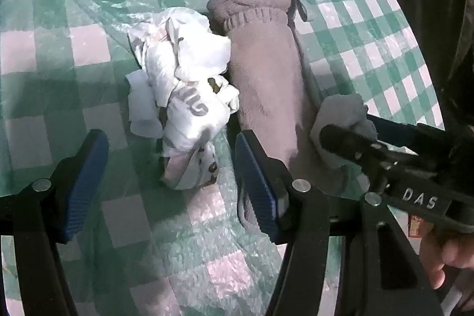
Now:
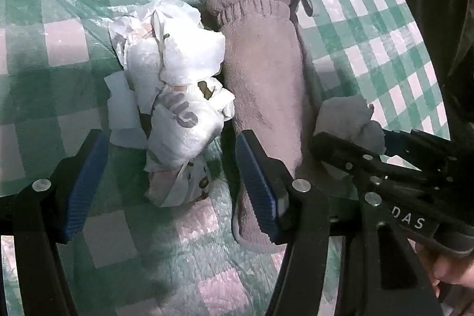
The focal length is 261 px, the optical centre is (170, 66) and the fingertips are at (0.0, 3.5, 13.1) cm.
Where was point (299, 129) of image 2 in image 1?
[298, 122]
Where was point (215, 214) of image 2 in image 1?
[222, 199]
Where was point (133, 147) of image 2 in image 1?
[150, 136]
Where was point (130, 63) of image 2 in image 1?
[148, 62]
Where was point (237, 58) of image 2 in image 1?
[241, 59]
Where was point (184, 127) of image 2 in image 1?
[196, 115]
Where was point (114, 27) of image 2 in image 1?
[133, 32]
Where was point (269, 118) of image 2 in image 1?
[271, 111]
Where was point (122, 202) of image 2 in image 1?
[139, 186]
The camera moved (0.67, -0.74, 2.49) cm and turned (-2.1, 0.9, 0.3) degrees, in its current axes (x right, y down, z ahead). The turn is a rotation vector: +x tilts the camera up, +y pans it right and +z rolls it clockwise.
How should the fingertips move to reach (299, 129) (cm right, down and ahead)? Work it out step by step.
In image 1: (298, 122)
Lens distortion: significant, but it mostly cancels in the depth
With the camera's turn undone = (298, 122) rotated by (2.1, -0.9, -0.3) degrees = (292, 111)
Parallax in y = 111 - 129 = -18 px
Pixels from centre = 111 - 66 = 45 px
Depth = (focal length × move down - pixels from centre × move ahead) / parallax = (261 × (-0.74) - 45 × 2.49) / (-18) = (-193.14 - 112.05) / (-18) = -305.19 / (-18) = 17.0 cm
Right of the camera ≈ 9.4 cm
Down from the camera ≈ 4.6 cm
Offset = (right, down, depth) - fingertips = (9.4, 4.6, 17.0) - (0.0, 3.5, 13.1) = (9.4, 1.1, 3.9) cm
Between the fingers? no
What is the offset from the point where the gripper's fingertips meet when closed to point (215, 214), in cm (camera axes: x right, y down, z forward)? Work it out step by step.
In image 1: (222, 199)
Lens distortion: too large to triangulate
Estimated depth ≈ 15.8 cm
Right of the camera ≈ 3.2 cm
Down from the camera ≈ 10.3 cm
Offset = (right, down, depth) - fingertips = (3.2, 10.3, 15.8) - (0.0, 3.5, 13.1) = (3.2, 6.8, 2.7) cm
Between the fingers? no
